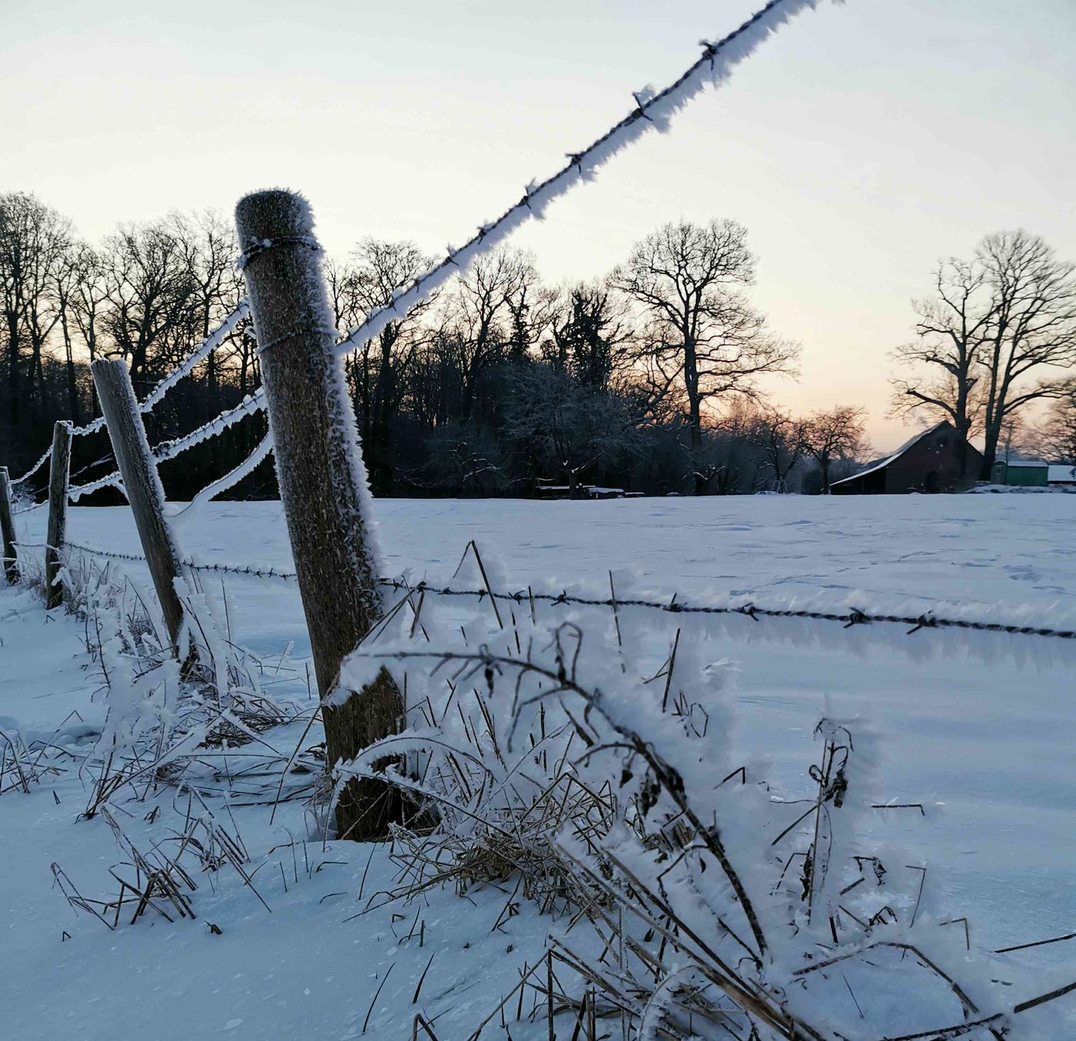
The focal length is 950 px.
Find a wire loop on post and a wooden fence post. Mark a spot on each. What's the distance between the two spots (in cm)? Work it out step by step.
Wire loop on post: at (273, 244), depth ≈ 156.8 cm
Wooden fence post: at (322, 486), depth ≈ 154.5 cm
Offset across the image ≈ 41.1 cm
Depth offset = 156.8 − 154.5 = 2.3 cm
Total distance = √(offset across the image² + depth offset²) = √(41.1² + 2.3²) = 41.2 cm
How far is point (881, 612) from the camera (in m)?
1.10
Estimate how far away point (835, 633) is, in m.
1.12
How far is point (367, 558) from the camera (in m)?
1.55
